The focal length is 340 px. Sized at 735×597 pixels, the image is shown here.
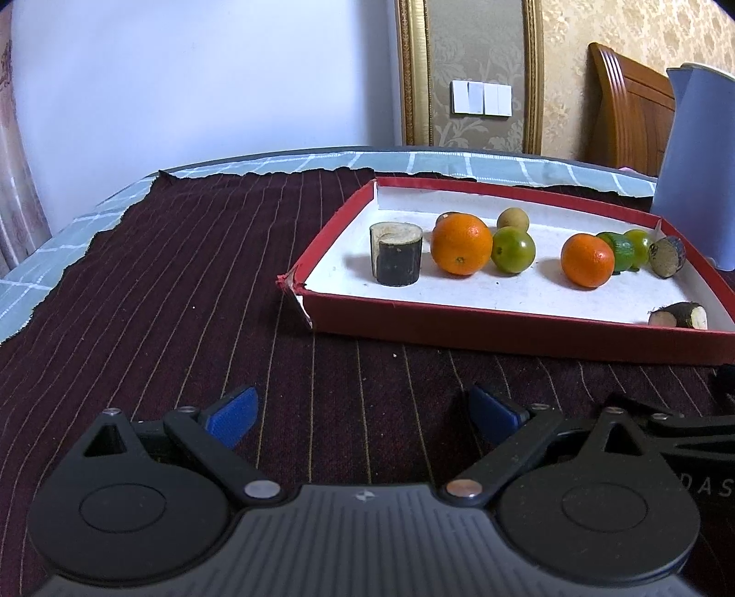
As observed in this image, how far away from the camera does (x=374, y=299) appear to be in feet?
0.541

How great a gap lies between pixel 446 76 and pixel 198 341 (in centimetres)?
83.8

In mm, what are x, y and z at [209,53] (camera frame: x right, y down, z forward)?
(-415, -678, 672)

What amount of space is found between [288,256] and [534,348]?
198mm

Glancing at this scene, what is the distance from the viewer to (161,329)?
208 mm

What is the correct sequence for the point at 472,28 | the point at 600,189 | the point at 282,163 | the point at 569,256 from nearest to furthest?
the point at 569,256 → the point at 600,189 → the point at 282,163 → the point at 472,28

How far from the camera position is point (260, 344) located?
0.641 feet

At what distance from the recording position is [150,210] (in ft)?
1.379

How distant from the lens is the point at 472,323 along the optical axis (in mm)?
161

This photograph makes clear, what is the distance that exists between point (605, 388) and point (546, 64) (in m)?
1.023

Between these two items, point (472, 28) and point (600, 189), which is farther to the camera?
point (472, 28)

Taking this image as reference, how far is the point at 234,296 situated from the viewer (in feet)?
0.770

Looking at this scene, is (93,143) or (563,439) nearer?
(563,439)

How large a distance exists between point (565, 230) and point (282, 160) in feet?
1.628

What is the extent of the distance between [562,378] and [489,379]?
0.135 feet

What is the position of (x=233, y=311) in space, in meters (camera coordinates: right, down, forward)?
(-0.088, 0.004, 0.222)

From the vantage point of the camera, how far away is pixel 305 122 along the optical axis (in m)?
0.828

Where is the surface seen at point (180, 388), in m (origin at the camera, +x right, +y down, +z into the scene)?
(-0.102, 0.046, 0.168)

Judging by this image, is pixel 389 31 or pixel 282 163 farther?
pixel 389 31

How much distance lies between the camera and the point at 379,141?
875 millimetres

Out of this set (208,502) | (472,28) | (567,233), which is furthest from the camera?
(472,28)

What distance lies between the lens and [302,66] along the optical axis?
0.733 metres

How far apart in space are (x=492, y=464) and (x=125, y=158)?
1155 millimetres
